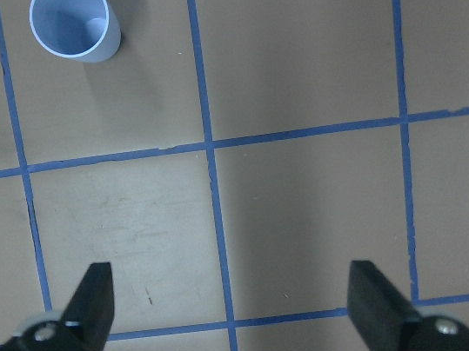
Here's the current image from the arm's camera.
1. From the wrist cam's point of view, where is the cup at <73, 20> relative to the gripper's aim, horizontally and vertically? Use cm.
left by 16.7 cm, then up by 14.6 cm
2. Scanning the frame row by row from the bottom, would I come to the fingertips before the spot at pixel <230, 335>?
no
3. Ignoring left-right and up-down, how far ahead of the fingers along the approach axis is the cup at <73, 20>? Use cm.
34.5 cm
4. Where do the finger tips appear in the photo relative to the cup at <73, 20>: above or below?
below
